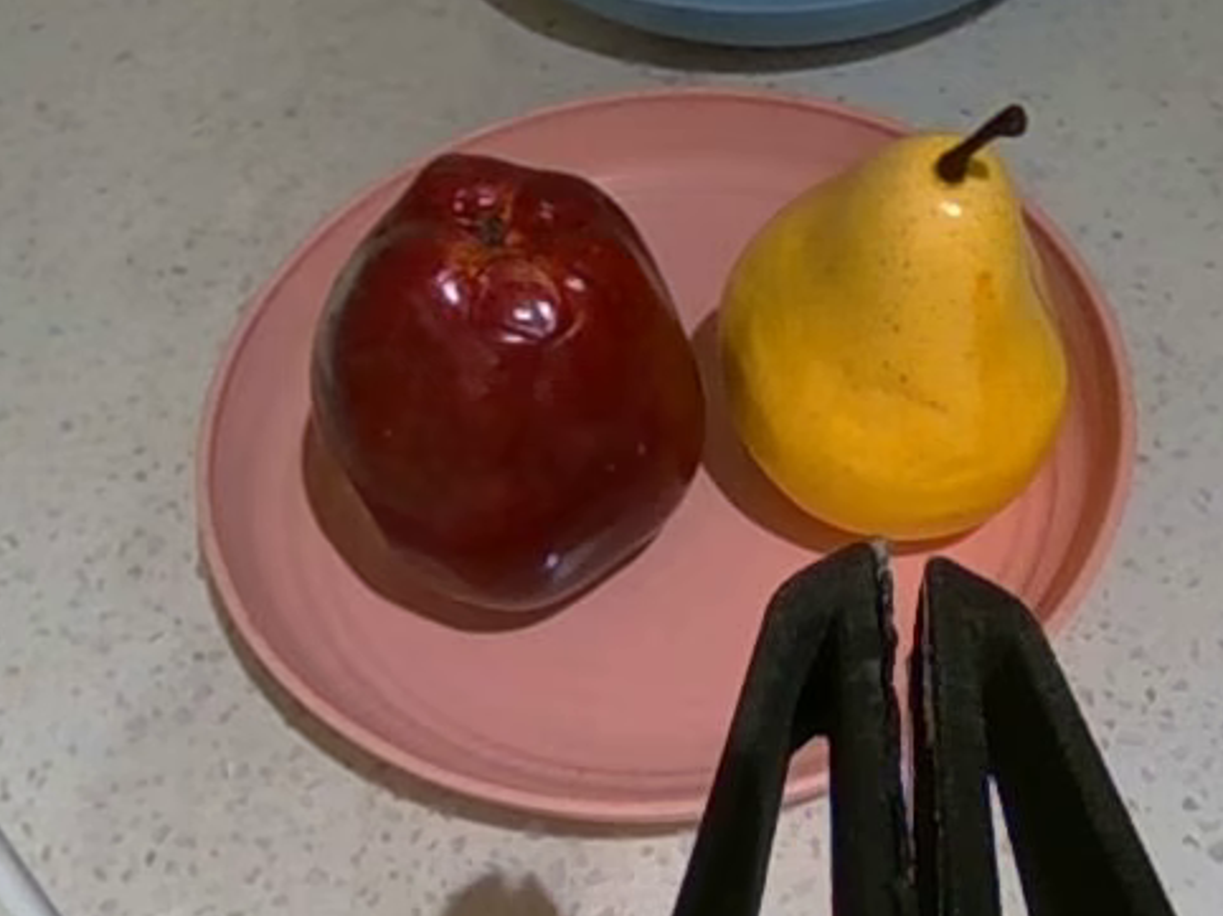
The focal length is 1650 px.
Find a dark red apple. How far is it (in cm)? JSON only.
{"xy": [506, 394], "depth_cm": 28.1}
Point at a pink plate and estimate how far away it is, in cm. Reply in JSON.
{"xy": [551, 719], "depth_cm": 32.6}
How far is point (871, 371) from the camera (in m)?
0.300
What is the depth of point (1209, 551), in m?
0.350
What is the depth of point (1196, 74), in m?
0.432
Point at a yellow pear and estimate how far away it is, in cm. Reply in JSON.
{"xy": [889, 318], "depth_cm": 29.3}
